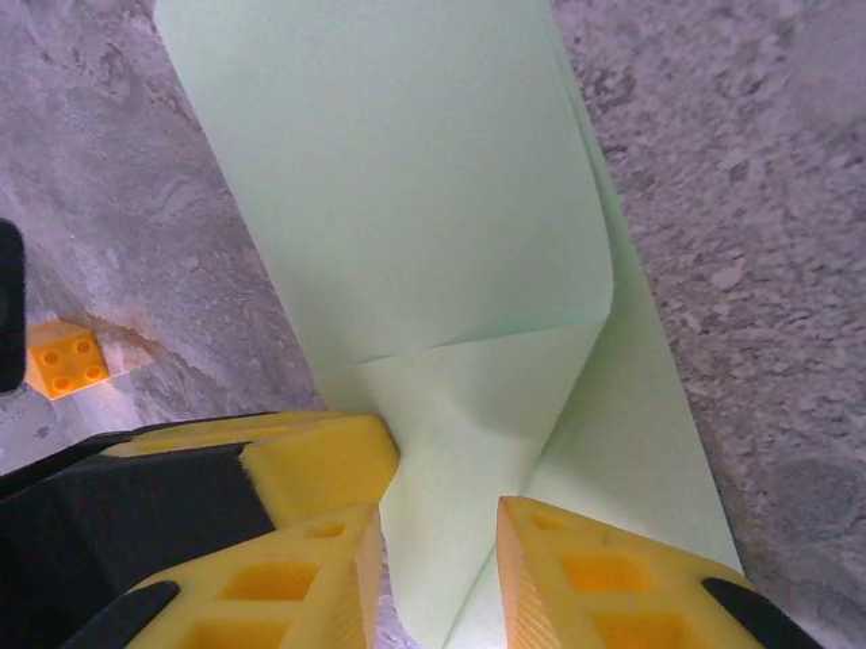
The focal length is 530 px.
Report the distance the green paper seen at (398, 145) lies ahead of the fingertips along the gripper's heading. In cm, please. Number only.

3.6

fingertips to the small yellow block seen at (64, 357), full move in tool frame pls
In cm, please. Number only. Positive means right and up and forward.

(-21.2, -7.2, 19.3)

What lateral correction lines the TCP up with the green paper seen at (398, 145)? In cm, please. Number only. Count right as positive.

-0.8

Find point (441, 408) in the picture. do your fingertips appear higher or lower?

lower

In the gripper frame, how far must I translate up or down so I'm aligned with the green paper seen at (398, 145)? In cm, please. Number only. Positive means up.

6.0

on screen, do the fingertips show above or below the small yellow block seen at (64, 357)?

below

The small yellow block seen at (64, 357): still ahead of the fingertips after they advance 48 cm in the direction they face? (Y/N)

N

